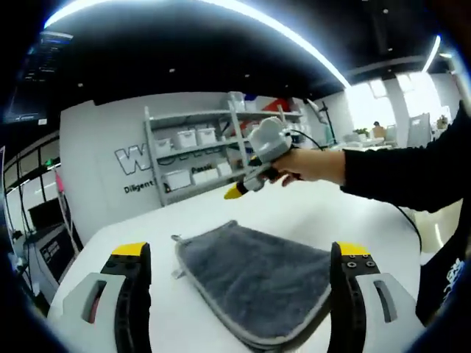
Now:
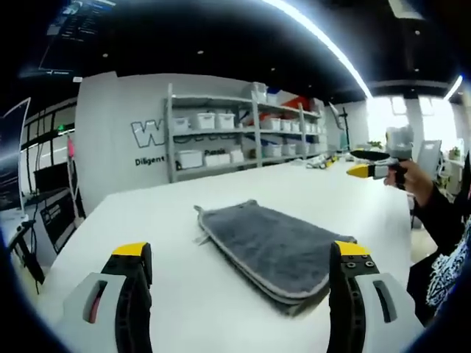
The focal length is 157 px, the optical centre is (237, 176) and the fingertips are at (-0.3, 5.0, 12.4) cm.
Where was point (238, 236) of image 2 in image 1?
[211, 268]
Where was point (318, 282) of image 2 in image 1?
[298, 322]
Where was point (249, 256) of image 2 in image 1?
[222, 292]
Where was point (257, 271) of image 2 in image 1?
[228, 312]
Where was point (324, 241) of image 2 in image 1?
[309, 265]
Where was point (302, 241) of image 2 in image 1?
[283, 268]
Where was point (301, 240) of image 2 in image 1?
[282, 266]
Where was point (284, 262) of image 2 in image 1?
[259, 298]
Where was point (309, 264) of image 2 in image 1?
[288, 300]
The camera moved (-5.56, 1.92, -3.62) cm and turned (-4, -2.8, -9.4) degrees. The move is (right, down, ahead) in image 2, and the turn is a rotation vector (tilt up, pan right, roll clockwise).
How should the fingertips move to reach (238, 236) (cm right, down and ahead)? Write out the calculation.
Same point in image 1: (211, 268)
Lens distortion: too large to triangulate
Estimated depth ≈ 27.6 cm
Right of the camera ≈ 0.0 cm
Down from the camera ≈ 11.2 cm
Offset = (right, down, depth) - fingertips = (0.0, 11.2, 27.6) - (-0.3, 5.0, 12.4) = (0.3, 6.2, 15.2) cm
Between the fingers? no
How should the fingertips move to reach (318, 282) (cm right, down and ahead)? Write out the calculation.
Same point in image 1: (298, 322)
Lens distortion: too large to triangulate
Estimated depth ≈ 13.8 cm
Right of the camera ≈ 9.7 cm
Down from the camera ≈ 12.8 cm
Offset = (right, down, depth) - fingertips = (9.7, 12.8, 13.8) - (-0.3, 5.0, 12.4) = (10.0, 7.8, 1.4) cm
Between the fingers? no
